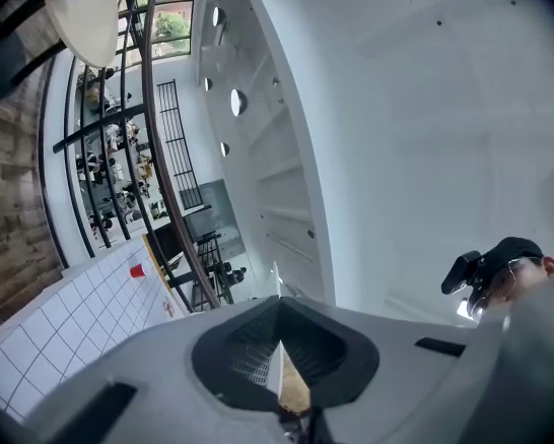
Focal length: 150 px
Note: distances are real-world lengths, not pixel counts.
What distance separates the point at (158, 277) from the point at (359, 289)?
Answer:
7.8 ft.
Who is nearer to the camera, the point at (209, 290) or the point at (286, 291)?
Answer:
The point at (209, 290).
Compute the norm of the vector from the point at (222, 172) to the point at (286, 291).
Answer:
19.8 ft.
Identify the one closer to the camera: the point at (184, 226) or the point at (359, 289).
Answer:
The point at (184, 226).
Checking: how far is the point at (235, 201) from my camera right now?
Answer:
22.8 ft.
